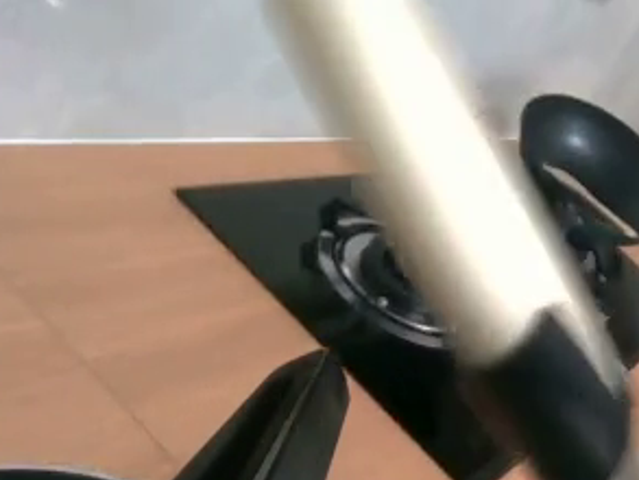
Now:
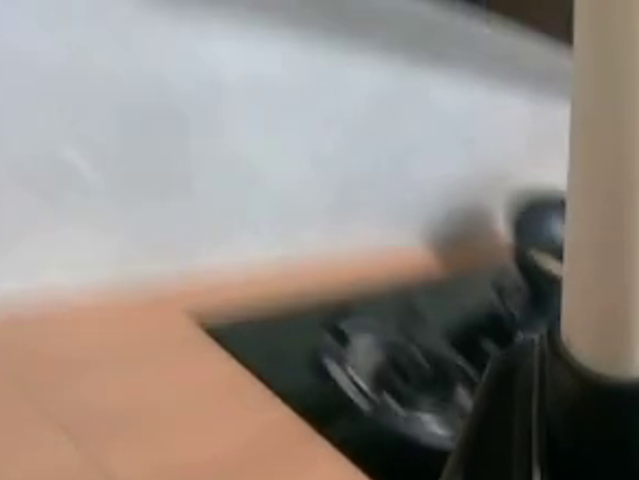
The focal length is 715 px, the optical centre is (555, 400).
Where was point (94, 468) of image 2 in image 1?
[53, 339]
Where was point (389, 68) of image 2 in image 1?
out of view
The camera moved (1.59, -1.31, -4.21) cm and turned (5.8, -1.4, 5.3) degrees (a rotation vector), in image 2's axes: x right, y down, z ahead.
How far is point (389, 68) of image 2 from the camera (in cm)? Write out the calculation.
Same point in image 1: out of view, so can't triangulate
Depth ~ 90.7 cm
